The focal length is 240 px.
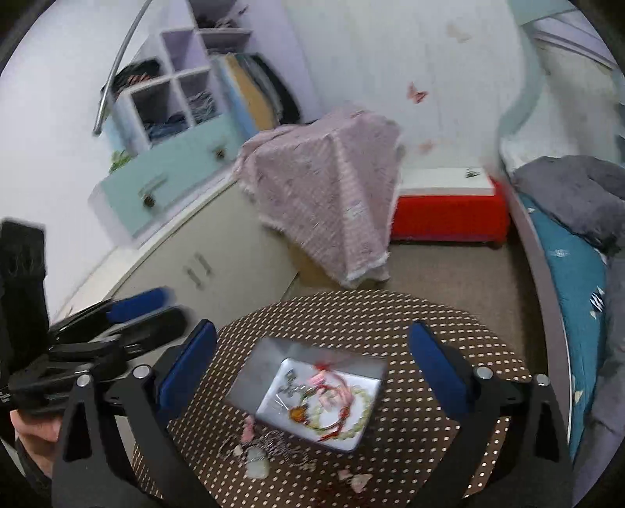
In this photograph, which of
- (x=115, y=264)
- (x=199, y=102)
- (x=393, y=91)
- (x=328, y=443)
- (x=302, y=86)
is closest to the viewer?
(x=328, y=443)

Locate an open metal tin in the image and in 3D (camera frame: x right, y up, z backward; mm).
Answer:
(250,377), at (-68, -138, -241)

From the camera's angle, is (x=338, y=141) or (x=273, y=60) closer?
(x=338, y=141)

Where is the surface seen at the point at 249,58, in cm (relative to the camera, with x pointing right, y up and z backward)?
(-34.8, 110.7, -99.2)

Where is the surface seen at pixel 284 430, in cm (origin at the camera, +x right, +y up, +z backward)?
(-3.0, -19.8, -21.9)

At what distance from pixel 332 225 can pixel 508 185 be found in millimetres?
1039

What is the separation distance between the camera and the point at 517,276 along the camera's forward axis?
945mm

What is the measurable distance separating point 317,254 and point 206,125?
2.648 feet

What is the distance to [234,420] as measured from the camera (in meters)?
0.248

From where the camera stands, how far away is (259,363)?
0.841ft

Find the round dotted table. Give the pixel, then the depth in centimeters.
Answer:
[422,414], 19.3 centimeters

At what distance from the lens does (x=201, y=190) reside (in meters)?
0.938

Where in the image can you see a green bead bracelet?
(354, 428)

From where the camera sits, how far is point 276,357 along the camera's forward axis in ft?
0.920

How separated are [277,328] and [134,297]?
0.229m

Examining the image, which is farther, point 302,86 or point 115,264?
point 302,86

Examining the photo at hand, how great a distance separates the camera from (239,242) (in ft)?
3.371

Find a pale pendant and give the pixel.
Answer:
[258, 459]

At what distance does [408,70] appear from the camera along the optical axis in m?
0.998

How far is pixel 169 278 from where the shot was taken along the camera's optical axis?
28.92 inches

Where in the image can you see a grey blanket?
(574,195)

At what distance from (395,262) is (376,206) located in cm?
43.0

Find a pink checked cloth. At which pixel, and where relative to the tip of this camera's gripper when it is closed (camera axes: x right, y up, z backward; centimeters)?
(328, 203), offset (6.9, 24.3, -82.5)
